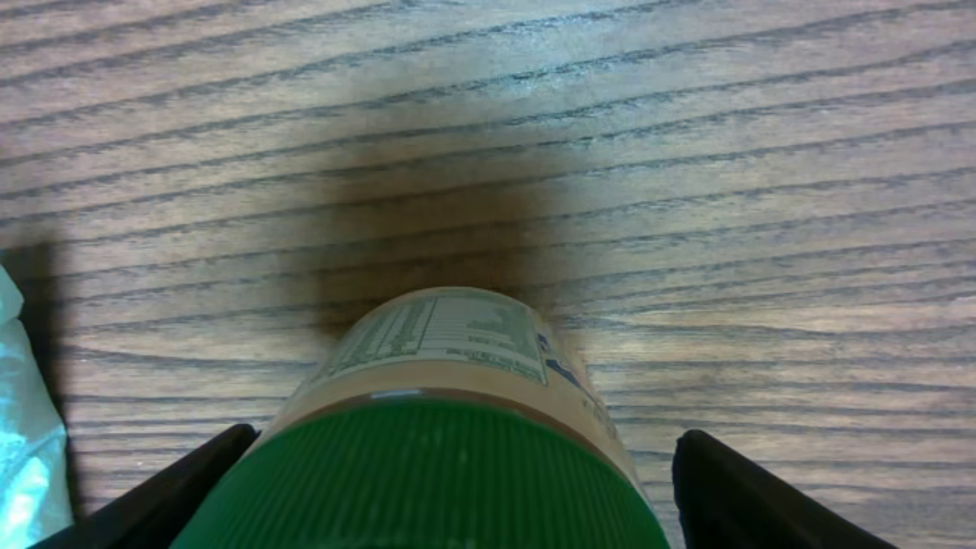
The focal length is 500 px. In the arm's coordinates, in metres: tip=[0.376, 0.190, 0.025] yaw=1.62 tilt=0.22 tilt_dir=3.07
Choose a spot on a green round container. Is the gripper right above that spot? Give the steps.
Green round container: at (438, 444)
Where the gripper would land: (480, 384)
Offset right in the image ≈ -0.005 m
Offset up in the image ≈ 0.021 m, ignoring height (the point only appears below the landing spot because of the viewpoint)
Image right, in the arm's axes = (cos(yaw), sin(yaw)) = (cos(1.62), sin(1.62)) = (-0.049, 0.999)
Image up, in the arm's axes = (-sin(yaw), cos(yaw)) = (-0.999, -0.049)
Move = offset right · image right + offset up · image up = -0.005 · (-0.049, 0.999) + 0.021 · (-0.999, -0.049) = (-0.021, -0.006) m
Target = tip + move = (0.376, 0.190) + (-0.021, -0.006) = (0.355, 0.184) m
Distance to move = √((-0.021)² + (-0.006)²) = 0.022 m
Lined up (within 0.02 m)? 0.022 ≥ 0.02, so no
